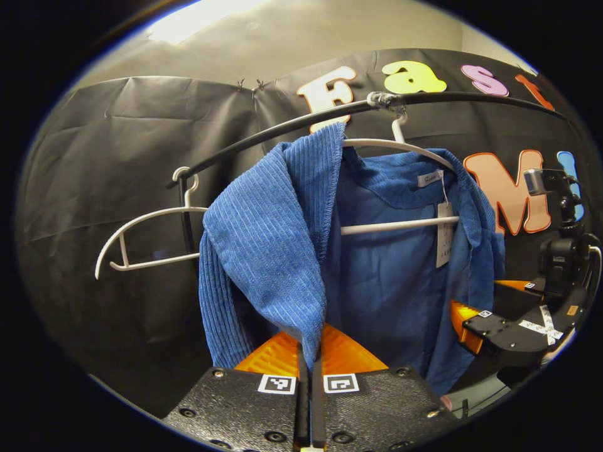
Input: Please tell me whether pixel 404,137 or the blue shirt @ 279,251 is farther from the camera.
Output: Pixel 404,137
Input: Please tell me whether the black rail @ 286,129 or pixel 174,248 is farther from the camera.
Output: Pixel 174,248
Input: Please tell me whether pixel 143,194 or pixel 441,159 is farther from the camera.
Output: Pixel 143,194
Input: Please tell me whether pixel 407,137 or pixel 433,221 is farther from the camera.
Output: Pixel 407,137
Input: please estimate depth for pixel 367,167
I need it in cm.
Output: 20.8 centimeters
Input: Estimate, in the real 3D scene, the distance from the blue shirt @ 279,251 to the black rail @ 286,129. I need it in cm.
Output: 21.3 centimeters
